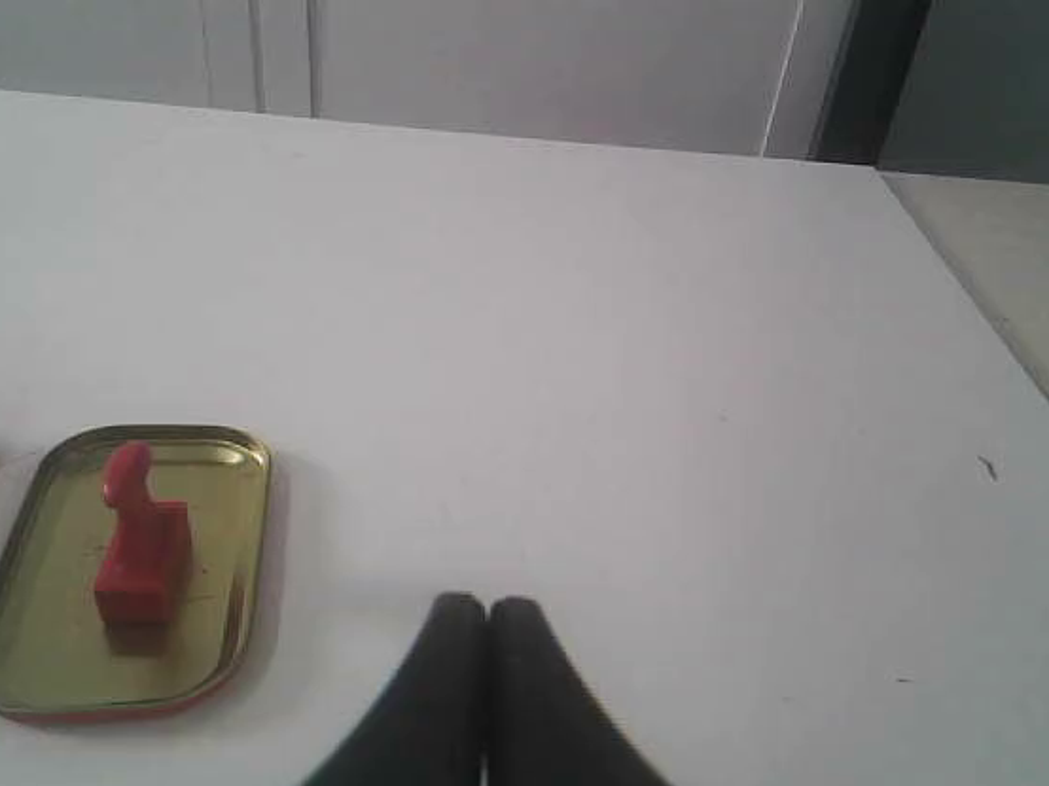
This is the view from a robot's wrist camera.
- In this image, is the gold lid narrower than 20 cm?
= Yes.
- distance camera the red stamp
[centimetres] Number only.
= 31.9
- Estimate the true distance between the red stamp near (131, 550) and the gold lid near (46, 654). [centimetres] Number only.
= 4.2
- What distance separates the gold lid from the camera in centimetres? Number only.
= 31.0
